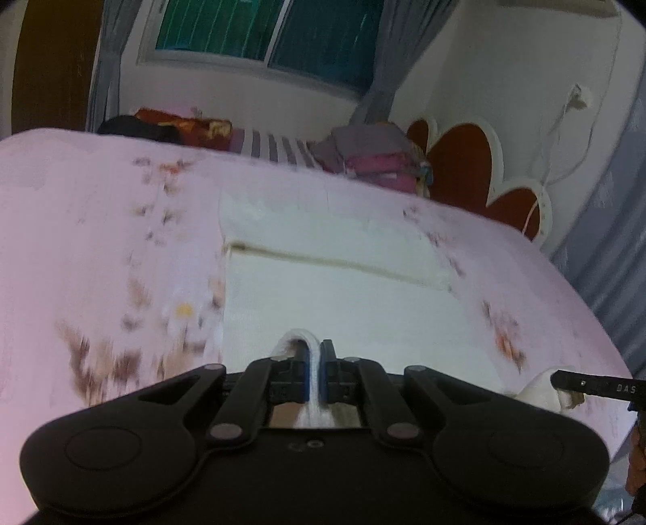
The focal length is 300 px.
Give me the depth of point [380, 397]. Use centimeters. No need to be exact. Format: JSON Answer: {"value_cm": 8}
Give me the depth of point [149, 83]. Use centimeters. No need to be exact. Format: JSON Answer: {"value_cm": 143}
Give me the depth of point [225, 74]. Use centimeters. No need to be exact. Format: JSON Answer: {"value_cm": 157}
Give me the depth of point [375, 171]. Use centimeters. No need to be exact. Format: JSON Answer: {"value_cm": 150}
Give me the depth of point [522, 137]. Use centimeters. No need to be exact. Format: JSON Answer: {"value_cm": 112}
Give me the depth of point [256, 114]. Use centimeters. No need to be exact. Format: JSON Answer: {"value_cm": 179}
